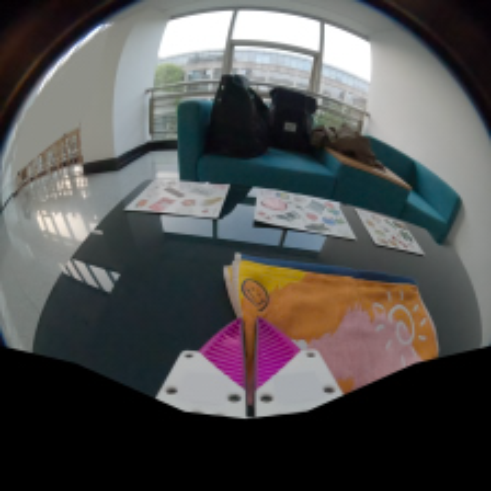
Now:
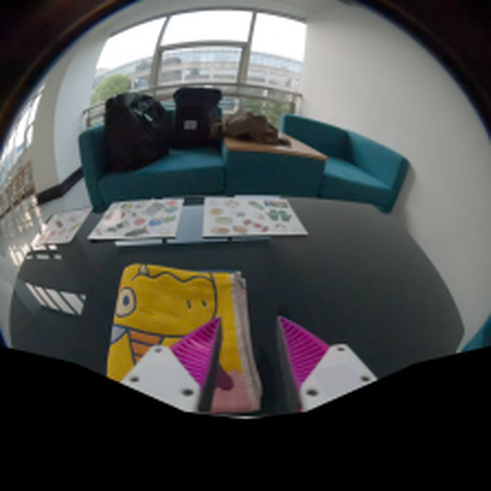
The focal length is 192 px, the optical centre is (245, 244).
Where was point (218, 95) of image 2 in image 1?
[313, 103]
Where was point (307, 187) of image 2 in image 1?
[394, 210]
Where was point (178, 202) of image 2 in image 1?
[335, 206]
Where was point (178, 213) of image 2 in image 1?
[343, 217]
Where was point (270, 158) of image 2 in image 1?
[373, 179]
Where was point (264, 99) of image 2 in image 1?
[334, 112]
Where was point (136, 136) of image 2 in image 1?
[251, 125]
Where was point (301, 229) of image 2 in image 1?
[420, 249]
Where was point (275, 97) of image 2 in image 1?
[344, 112]
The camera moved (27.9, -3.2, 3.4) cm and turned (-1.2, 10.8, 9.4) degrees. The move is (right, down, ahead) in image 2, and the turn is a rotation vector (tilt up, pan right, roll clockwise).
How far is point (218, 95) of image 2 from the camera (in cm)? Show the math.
Match in image 1: (313, 103)
Lens distortion: too large to triangulate
Depth by eye ≈ 91.5 cm
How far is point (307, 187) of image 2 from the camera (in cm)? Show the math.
Match in image 1: (394, 210)
Lens distortion: too large to triangulate
Depth by eye ≈ 83.6 cm
